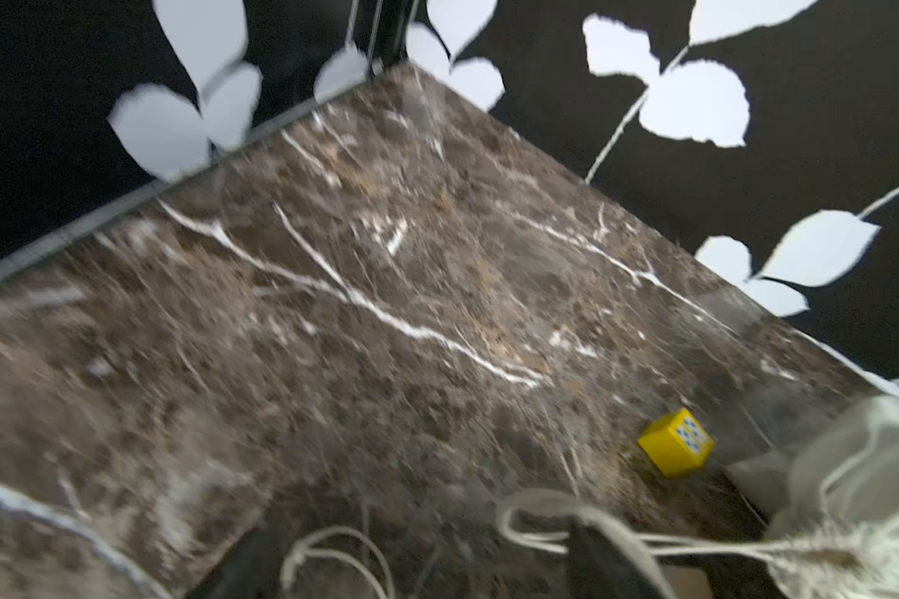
What is the lateral distance, with direction, from the gripper tips to the small yellow cube?
[a] right: 17cm [b] left: 17cm
Answer: a
What is the remaining forward travel for the fingers to reach the small yellow cube?
[a] 14cm [b] 8cm [c] 24cm [d] 41cm
Answer: a
